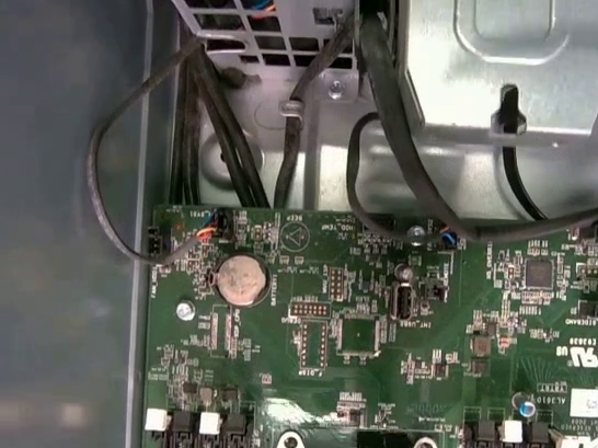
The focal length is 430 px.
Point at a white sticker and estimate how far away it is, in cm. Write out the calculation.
Location: (585, 400)
Edge pixels: (585, 389), (585, 417)
Size in pixels = 417 - 389 = 28 px
True size ≈ 1.2 cm
Distance = focal length * true size / size in pixels = 430 * 1.2 / 28 = 18.4 cm
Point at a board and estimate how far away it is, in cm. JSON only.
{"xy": [368, 331], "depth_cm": 18.0}
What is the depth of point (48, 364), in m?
0.126
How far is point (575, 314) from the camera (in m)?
0.180
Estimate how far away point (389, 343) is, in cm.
18.0
